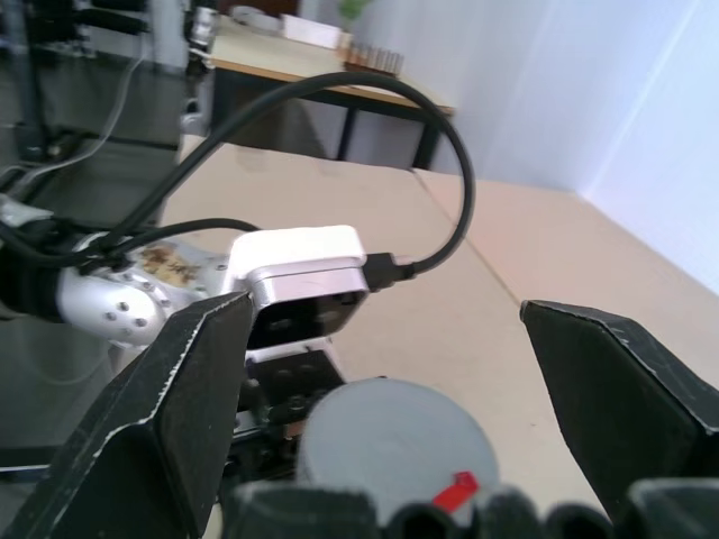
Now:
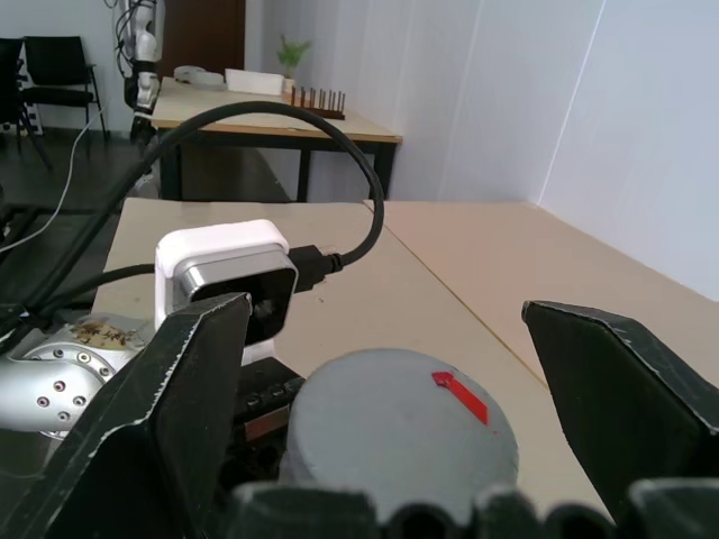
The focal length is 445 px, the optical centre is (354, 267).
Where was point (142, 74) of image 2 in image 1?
[202, 10]
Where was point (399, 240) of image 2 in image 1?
[440, 215]
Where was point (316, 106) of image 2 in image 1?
[371, 65]
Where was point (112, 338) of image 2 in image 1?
[178, 271]
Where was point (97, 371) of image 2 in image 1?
[158, 301]
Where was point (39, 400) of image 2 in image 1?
[107, 314]
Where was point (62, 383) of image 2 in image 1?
[126, 305]
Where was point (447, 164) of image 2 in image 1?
[497, 144]
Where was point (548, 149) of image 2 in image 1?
[607, 143]
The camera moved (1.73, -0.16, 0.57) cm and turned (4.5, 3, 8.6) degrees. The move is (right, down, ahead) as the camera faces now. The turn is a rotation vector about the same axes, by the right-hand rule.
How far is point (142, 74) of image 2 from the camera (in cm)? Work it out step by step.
Same point in image 1: (202, 10)
Lens distortion: small
With the camera's turn undone = (202, 10) rotated by (-4.5, -3, -8.6) degrees = (148, 76)
Shift in x = 148 − 142 = 6 px, too small to triangulate
Depth ≈ 148.3 cm
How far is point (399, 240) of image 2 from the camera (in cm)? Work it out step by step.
Same point in image 1: (440, 215)
Lens distortion: small
With the camera's turn undone = (440, 215) rotated by (-4.5, -3, -8.6) degrees = (410, 240)
Shift in x = 410 − 399 = 11 px
Pixels from centre = 410 − 354 = 56 px
Depth = (focal length × move right − pixels from centre × move ahead) ÷ shift = (445 × 1.73 − 56 × 0.57) ÷ 11 = (769.85 − 31.92) ÷ 11 = 737.93 ÷ 11 = 67.1 cm
